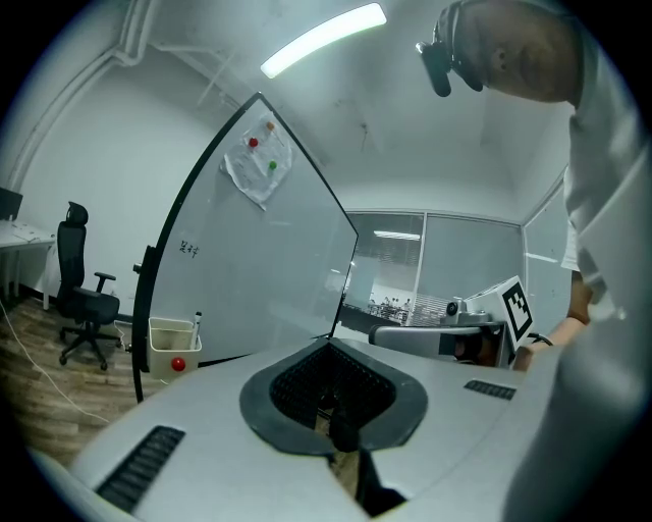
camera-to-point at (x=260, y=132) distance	0.40 meters.
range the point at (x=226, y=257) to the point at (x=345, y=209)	2.12 meters.
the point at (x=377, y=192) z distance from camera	2.09 meters.
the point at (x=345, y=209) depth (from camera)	2.28 meters.
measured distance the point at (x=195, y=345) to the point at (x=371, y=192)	2.46 meters.
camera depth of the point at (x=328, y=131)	2.13 meters.
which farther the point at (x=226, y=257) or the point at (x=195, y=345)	The point at (x=226, y=257).
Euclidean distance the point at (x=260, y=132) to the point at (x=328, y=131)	2.49 meters.
